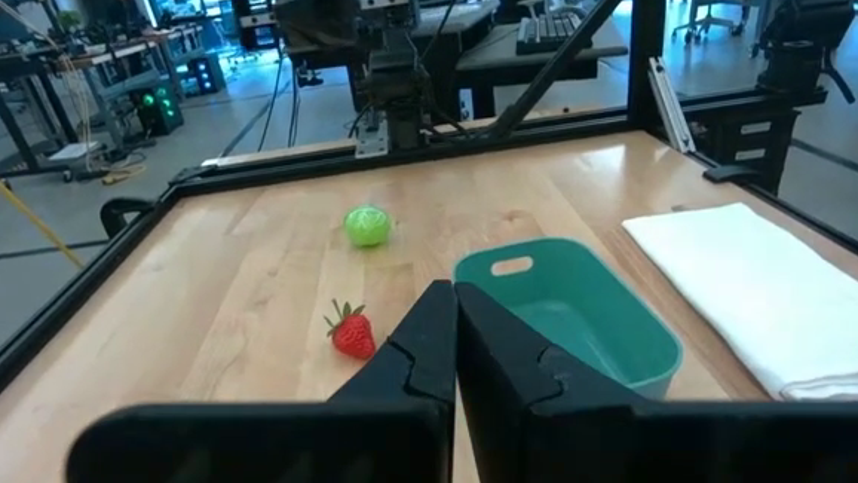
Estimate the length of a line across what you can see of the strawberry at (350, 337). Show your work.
Actual span ≈ 4.0 cm
Opposite edges: (344, 307), (355, 356)
Span in the image = √((355 − 344)² + (356 − 307)²) = 50 px
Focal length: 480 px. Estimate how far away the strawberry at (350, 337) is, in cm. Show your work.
Distance = focal length × actual span / span in the image = 480 × 4.0 / 50 = 38.4 cm
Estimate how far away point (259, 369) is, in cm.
37.9
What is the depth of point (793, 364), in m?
0.29
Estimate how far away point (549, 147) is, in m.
0.72
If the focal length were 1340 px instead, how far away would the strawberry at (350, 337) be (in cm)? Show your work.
Distance = focal length × actual span / span in the image = 1340 × 4.0 / 50 = 107.2 cm
